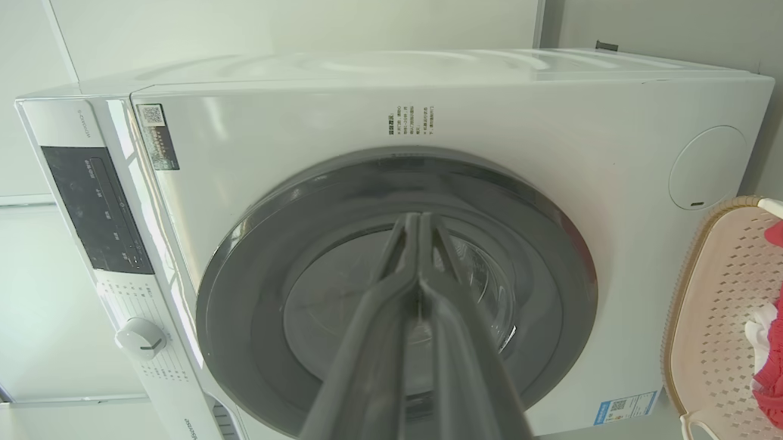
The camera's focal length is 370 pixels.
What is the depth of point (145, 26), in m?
0.814
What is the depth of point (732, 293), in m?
0.435
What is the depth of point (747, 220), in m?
0.382
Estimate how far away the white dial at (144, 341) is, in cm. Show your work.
Real span ≈ 5.7 cm
Endpoints: (125, 324), (157, 353)
Span in the image = √((157 − 125)² + (353 − 324)²) = 43 px
Depth = focal length × real span / span in the image = 370 × 5.7 / 43 = 49.0 cm
